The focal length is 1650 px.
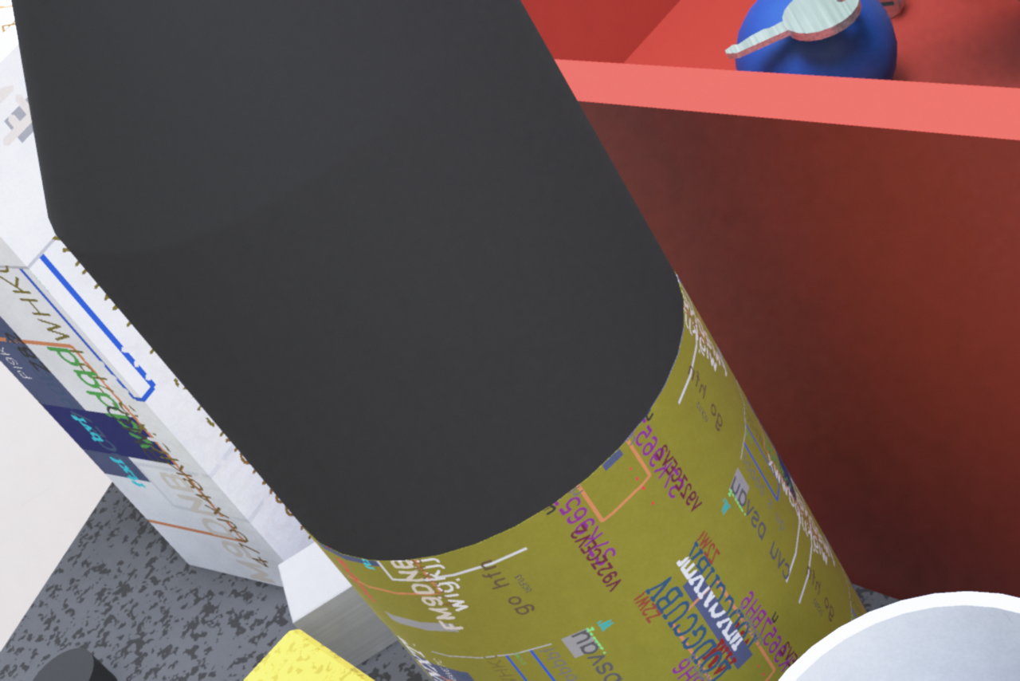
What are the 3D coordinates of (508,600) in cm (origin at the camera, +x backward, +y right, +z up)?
(-29.8, 0.0, -4.7)

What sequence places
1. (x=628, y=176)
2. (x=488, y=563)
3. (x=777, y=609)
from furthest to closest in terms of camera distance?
(x=628, y=176) → (x=777, y=609) → (x=488, y=563)

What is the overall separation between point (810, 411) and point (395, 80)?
0.18 metres

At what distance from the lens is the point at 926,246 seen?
0.31 metres

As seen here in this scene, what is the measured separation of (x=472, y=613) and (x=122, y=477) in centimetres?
29.1

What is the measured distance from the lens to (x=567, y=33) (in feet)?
2.24

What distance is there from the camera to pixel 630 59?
70.6 cm

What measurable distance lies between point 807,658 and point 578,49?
0.42 m

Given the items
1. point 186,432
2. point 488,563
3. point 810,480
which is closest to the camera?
point 488,563

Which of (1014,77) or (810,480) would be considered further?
(1014,77)

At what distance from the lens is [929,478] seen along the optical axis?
37.7cm

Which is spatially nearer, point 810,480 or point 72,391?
point 810,480

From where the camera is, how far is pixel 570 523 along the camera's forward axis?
290 millimetres

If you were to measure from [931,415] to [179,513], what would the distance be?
0.29m

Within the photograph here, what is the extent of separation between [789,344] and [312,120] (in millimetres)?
163

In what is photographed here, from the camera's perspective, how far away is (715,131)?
0.33 metres

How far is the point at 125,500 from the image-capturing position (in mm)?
653

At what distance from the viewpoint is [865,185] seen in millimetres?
310

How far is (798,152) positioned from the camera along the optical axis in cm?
31.6

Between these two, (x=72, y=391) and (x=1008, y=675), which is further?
(x=72, y=391)

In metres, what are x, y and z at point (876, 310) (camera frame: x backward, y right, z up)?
(-0.339, 0.075, 0.006)

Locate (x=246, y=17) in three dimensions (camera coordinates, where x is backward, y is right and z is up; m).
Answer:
(-0.242, -0.039, 0.047)

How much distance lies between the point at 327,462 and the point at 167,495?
0.947ft
